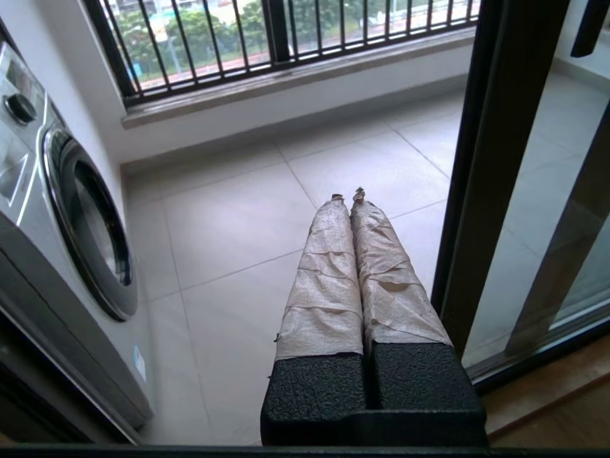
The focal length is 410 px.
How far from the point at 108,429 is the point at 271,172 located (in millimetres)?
1360

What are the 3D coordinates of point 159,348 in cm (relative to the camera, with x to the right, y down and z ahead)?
(-45.4, 37.2, 128.8)

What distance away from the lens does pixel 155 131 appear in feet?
5.96

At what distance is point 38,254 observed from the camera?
647mm

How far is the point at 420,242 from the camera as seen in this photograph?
155.5 centimetres

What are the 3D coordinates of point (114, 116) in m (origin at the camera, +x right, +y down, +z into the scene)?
(-0.800, -0.472, 1.745)

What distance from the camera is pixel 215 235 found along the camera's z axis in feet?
5.32

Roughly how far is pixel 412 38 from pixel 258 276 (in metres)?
1.61

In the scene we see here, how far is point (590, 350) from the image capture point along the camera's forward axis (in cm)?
119.1

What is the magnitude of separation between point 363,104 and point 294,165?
1.897ft

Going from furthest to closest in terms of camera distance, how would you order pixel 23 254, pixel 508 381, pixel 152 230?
pixel 152 230 → pixel 508 381 → pixel 23 254

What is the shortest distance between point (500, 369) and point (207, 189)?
1.32m

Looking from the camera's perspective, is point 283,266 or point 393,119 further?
point 393,119

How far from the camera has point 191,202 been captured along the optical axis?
69.72 inches

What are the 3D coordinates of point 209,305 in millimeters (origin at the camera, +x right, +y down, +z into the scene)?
(-322, 257, 1392)

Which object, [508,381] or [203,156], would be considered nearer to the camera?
[508,381]

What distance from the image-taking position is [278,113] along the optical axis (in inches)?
78.12

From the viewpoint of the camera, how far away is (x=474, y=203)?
0.58 meters

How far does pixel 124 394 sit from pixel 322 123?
1615 millimetres

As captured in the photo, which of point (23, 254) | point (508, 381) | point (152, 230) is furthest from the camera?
point (152, 230)

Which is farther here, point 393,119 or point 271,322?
point 393,119

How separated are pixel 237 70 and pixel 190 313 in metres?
1.27

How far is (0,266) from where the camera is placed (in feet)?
2.02
